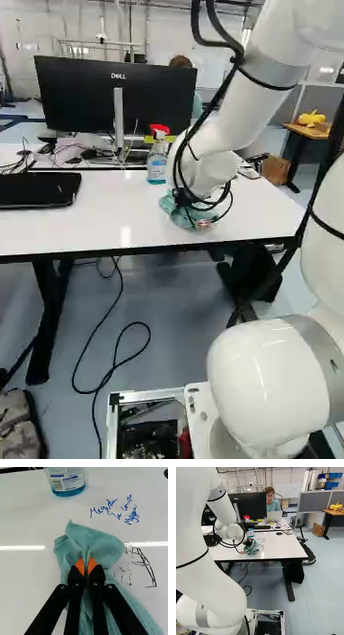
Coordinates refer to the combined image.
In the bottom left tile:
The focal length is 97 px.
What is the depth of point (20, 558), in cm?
23.7
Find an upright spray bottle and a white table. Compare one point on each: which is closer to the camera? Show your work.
Upright spray bottle: pixel (65, 473), depth ≈ 25.4 cm
White table: pixel (13, 518), depth ≈ 28.9 cm
Depths: 25.4 < 28.9
Closer: upright spray bottle
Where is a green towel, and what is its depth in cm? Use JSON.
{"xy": [94, 542], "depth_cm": 18.0}
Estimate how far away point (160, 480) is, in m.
0.333
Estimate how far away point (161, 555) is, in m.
0.225
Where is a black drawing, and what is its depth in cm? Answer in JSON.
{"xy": [149, 572], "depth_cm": 21.1}
